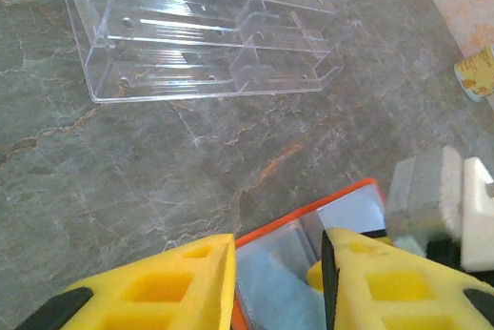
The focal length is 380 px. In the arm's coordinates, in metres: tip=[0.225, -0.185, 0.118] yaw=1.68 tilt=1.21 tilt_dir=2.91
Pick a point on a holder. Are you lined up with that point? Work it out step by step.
Holder: pixel (169, 24)
Going straight down, the gripper lands at: (117, 303)
Gap right in the image: about -0.011 m (as if seen from straight overhead; perspective puts the point's pixel right of the landing spot)
Gap up in the image: about 0.153 m
Image right, in the arm's axes = (cos(yaw), sin(yaw)) = (cos(1.68), sin(1.68)) = (-0.109, 0.994)
Image up, in the arm's axes = (-sin(yaw), cos(yaw)) = (-0.994, -0.109)
Move = gap right * image right + gap up * image up = -0.011 * (-0.109, 0.994) + 0.153 * (-0.994, -0.109) = (-0.151, -0.028) m
Goal = tip + move = (0.225, -0.185) + (-0.151, -0.028) = (0.074, -0.213) m
Distance to move = sqrt((-0.151)^2 + (-0.028)^2) = 0.154 m
Lined up (within 0.02 m)? 0.154 >= 0.02, so no
